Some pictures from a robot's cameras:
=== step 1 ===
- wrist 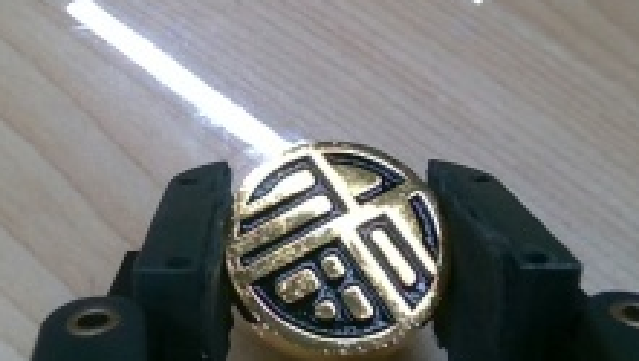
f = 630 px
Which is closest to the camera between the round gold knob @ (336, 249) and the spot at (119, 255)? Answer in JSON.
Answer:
{"estimate": "round gold knob @ (336, 249)"}
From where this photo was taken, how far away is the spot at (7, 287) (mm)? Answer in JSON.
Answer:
{"estimate_mm": 115}
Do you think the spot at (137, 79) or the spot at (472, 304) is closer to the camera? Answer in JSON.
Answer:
{"estimate": "spot at (472, 304)"}
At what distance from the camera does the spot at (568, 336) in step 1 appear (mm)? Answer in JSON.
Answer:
{"estimate_mm": 74}
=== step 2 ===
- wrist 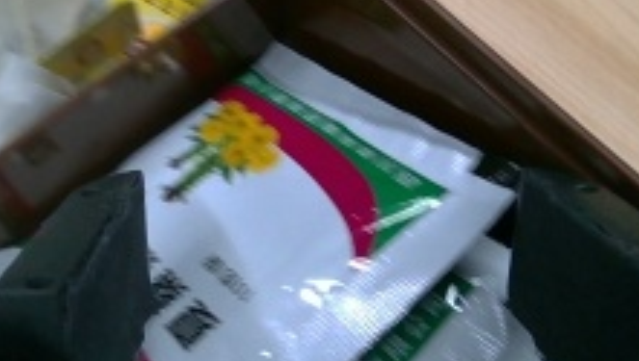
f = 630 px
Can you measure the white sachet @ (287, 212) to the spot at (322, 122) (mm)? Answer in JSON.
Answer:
{"estimate_mm": 24}
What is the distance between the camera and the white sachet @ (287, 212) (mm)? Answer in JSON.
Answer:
{"estimate_mm": 112}
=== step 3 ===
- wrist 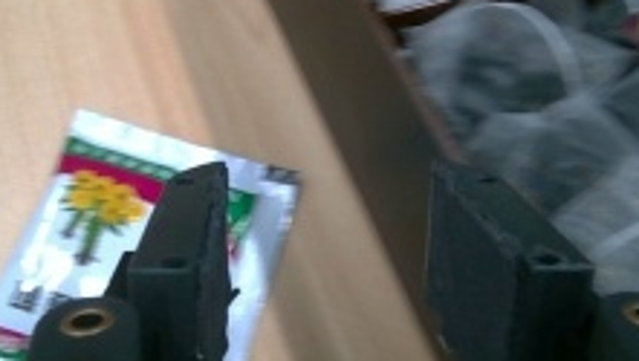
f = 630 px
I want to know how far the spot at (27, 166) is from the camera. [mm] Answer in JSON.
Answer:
{"estimate_mm": 184}
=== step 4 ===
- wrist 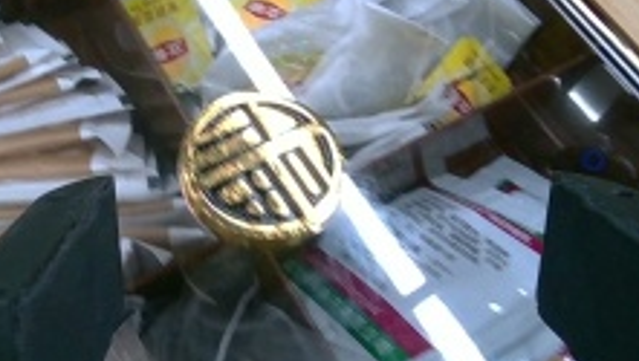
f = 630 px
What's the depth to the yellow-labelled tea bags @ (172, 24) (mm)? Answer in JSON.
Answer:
{"estimate_mm": 190}
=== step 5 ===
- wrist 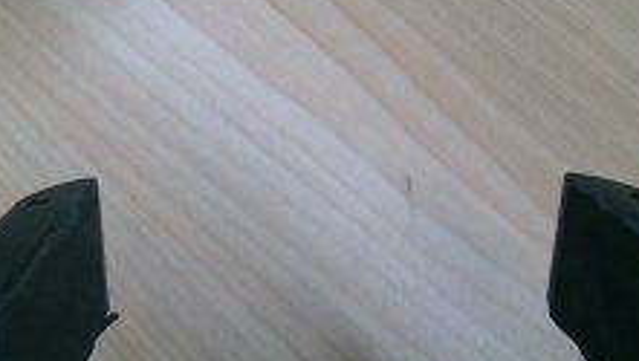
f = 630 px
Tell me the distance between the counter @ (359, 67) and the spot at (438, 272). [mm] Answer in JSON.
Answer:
{"estimate_mm": 54}
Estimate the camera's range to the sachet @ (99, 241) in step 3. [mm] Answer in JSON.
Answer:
{"estimate_mm": 174}
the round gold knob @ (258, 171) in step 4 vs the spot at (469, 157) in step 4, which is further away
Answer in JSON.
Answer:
{"estimate": "spot at (469, 157) in step 4"}
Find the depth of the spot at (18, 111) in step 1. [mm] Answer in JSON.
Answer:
{"estimate_mm": 131}
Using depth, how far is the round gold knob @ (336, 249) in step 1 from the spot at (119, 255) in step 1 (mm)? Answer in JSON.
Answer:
{"estimate_mm": 55}
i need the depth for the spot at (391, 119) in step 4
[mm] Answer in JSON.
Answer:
{"estimate_mm": 175}
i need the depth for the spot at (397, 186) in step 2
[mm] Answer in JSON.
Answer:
{"estimate_mm": 114}
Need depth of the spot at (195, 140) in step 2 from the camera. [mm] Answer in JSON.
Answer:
{"estimate_mm": 128}
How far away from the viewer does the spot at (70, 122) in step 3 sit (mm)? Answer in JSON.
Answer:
{"estimate_mm": 193}
